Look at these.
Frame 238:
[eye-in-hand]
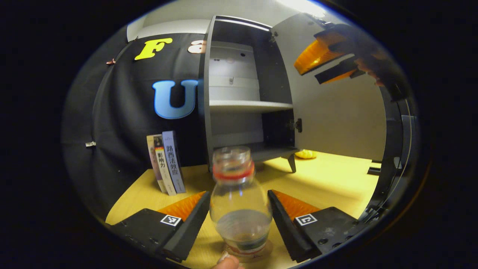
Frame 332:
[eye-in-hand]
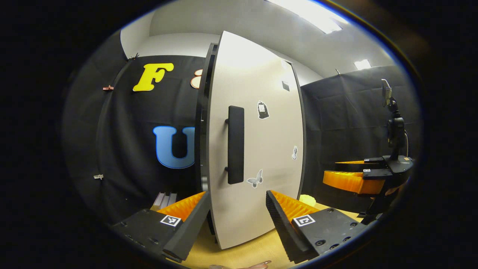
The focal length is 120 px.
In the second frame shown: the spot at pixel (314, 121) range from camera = 101.4 centimeters
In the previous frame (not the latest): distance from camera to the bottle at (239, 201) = 9.7 centimeters
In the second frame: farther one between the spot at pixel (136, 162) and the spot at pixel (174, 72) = The spot at pixel (174, 72)
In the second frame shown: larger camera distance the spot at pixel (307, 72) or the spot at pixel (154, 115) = The spot at pixel (307, 72)
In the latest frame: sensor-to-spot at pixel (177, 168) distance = 65.9 centimeters
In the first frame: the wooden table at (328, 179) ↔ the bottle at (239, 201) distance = 48.3 centimeters
